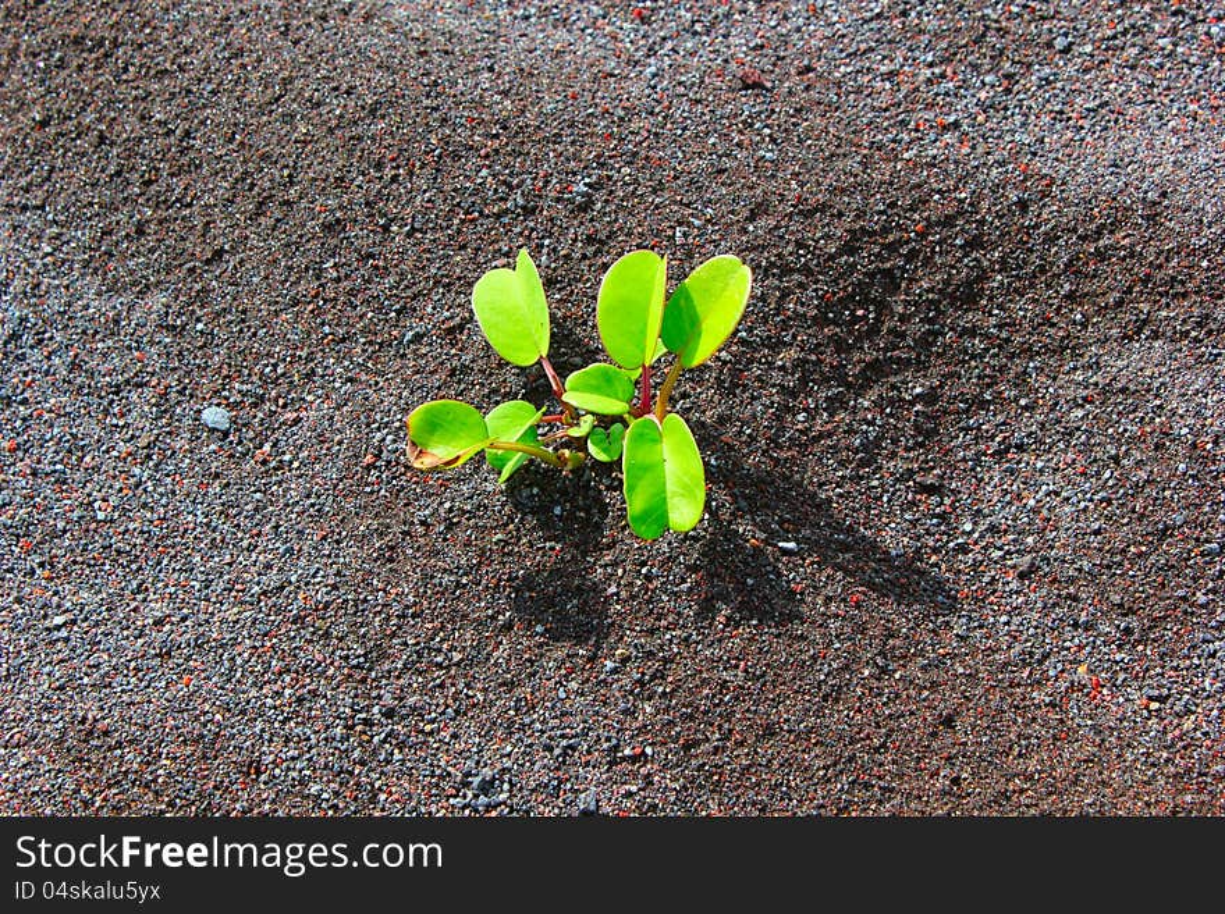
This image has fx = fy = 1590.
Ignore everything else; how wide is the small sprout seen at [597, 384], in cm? approx. 12.1 cm
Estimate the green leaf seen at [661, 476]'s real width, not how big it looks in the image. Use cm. approx. 2.6 cm
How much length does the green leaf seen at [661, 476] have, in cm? approx. 3.6 cm
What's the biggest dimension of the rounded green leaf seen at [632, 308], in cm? approx. 3.9 cm
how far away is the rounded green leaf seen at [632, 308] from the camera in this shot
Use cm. approx. 52.6 cm
